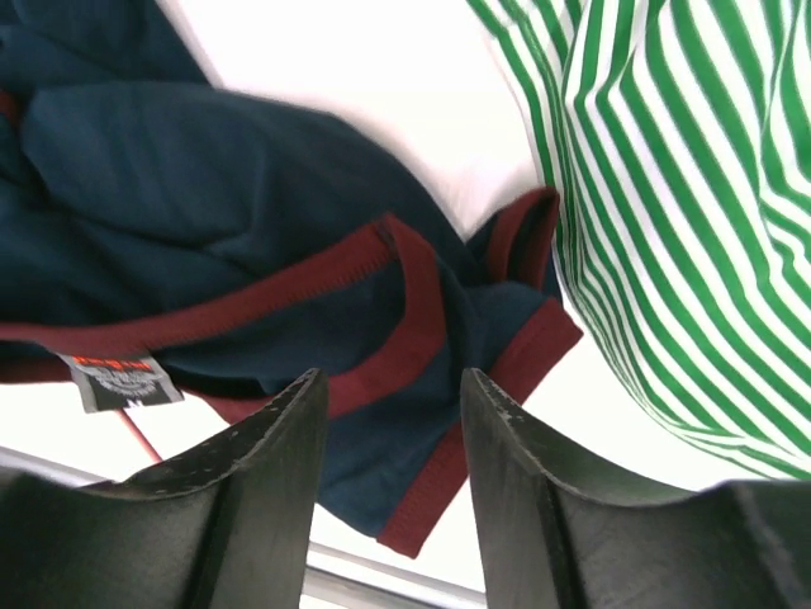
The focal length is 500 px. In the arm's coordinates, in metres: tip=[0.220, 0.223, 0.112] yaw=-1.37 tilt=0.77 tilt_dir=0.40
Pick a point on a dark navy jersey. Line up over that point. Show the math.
Dark navy jersey: pixel (226, 235)
Where the gripper would land: (407, 358)
Error right in the picture ≈ -0.071 m
Error up in the picture ≈ 0.042 m
Picture right, in the arm's axes = (cos(yaw), sin(yaw)) = (cos(-1.37), sin(-1.37)) = (0.199, -0.980)
Picture up, in the arm's axes = (-sin(yaw), cos(yaw)) = (0.980, 0.199)
Move = error right * picture right + error up * picture up = -0.071 * (0.199, -0.980) + 0.042 * (0.980, 0.199) = (0.027, 0.078) m
New position = tip + move = (0.220, 0.223) + (0.027, 0.078) = (0.247, 0.301) m
Distance to move = sqrt(0.027^2 + 0.078^2) = 0.083 m
Lined up before the move (within 0.02 m)? 0.083 >= 0.02, so no
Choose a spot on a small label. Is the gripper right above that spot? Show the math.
Small label: pixel (114, 383)
Where the gripper would land: (407, 358)
Error right in the picture ≈ -0.117 m
Error up in the picture ≈ -0.016 m
Picture right, in the arm's axes = (cos(yaw), sin(yaw)) = (cos(-1.37), sin(-1.37)) = (0.199, -0.980)
Picture up, in the arm's axes = (-sin(yaw), cos(yaw)) = (0.980, 0.199)
Move = error right * picture right + error up * picture up = -0.117 * (0.199, -0.980) + (-0.016) * (0.980, 0.199) = (-0.039, 0.111) m
New position = tip + move = (0.220, 0.223) + (-0.039, 0.111) = (0.181, 0.334) m
Distance to move = sqrt((-0.039)^2 + 0.111^2) = 0.118 m
Lined up (within 0.02 m)? 0.118 >= 0.02, so no
